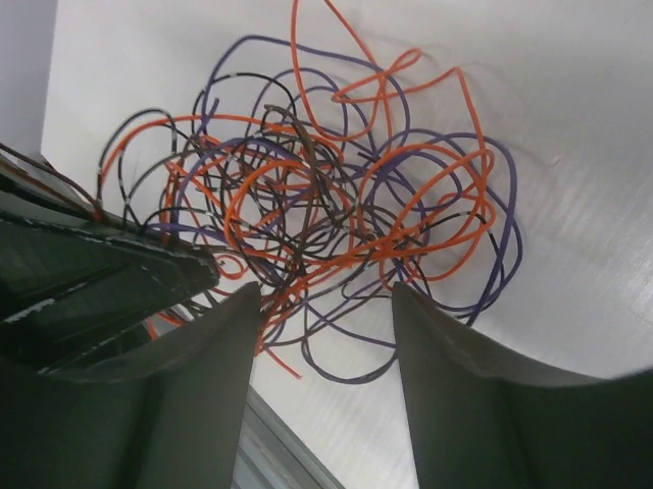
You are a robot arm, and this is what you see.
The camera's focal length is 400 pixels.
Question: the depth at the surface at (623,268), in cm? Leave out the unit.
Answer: 15.0

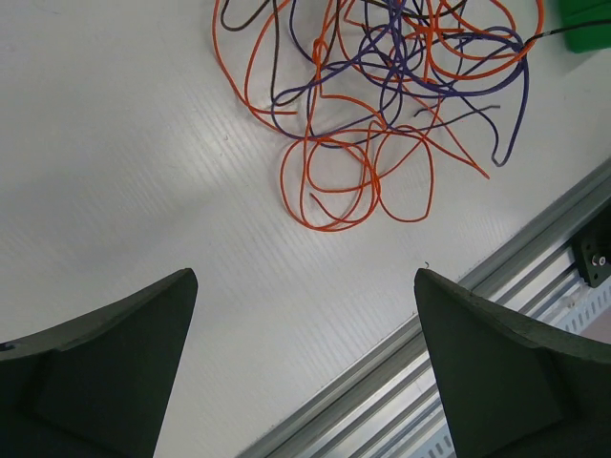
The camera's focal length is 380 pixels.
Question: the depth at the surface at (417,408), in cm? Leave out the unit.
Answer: 35.6

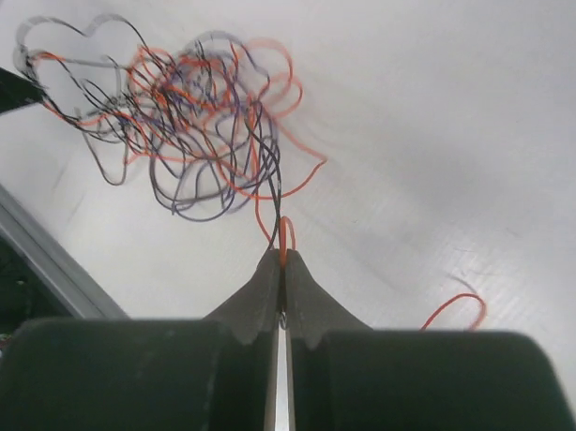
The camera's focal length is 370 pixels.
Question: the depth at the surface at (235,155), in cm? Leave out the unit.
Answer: 32.3

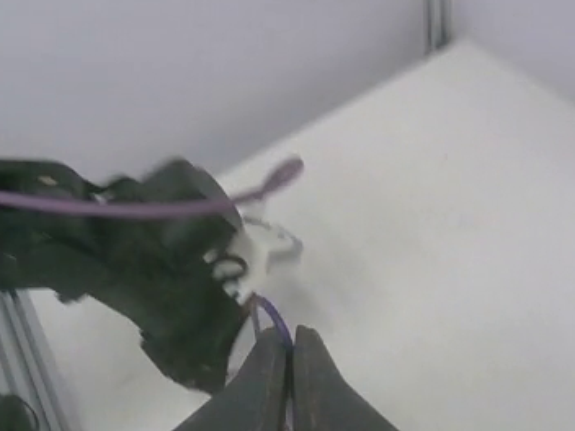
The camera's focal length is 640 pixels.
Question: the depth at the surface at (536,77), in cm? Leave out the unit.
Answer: 86.1

